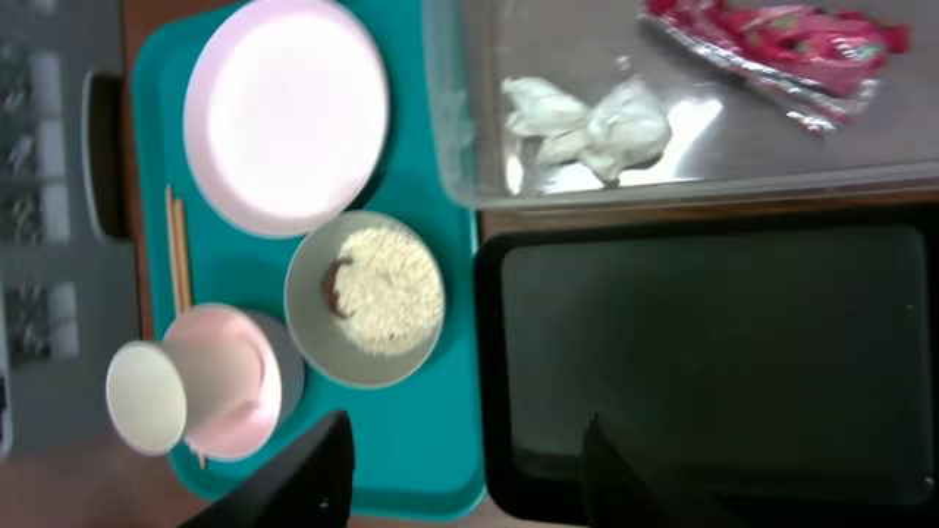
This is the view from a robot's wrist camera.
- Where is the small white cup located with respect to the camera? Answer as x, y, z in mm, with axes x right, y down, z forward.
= (-190, 81, 315)
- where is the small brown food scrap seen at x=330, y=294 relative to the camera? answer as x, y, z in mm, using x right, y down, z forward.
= (-99, 23, 350)
